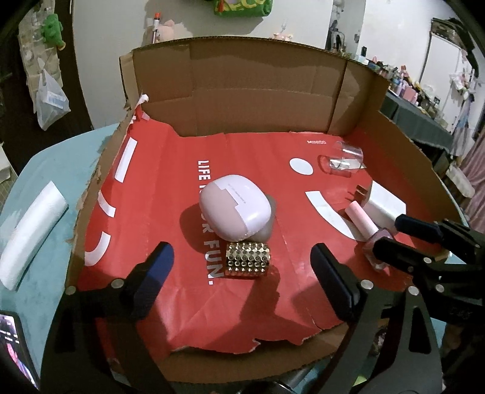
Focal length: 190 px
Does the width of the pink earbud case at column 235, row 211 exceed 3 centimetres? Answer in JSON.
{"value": true}
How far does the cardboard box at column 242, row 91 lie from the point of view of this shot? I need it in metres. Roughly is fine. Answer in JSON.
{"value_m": 0.21}
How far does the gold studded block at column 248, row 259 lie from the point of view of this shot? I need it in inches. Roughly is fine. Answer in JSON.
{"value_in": 5}
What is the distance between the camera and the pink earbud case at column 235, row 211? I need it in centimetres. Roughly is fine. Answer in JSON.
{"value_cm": 12}
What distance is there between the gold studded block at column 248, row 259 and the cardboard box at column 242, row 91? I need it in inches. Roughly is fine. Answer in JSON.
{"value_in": 8}
